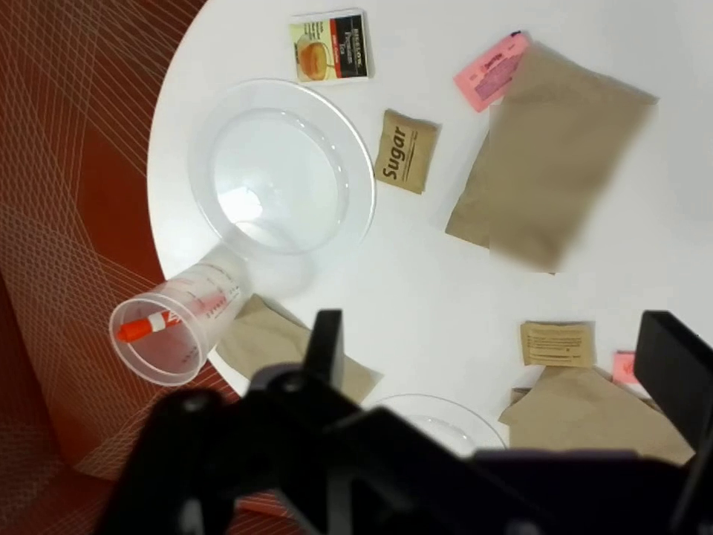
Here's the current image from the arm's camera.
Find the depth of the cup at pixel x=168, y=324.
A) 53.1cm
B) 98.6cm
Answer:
A
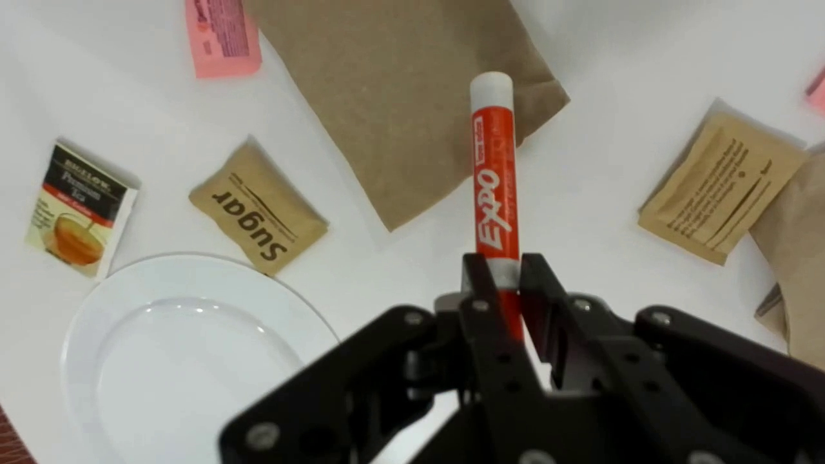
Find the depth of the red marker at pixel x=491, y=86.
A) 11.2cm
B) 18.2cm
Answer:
B
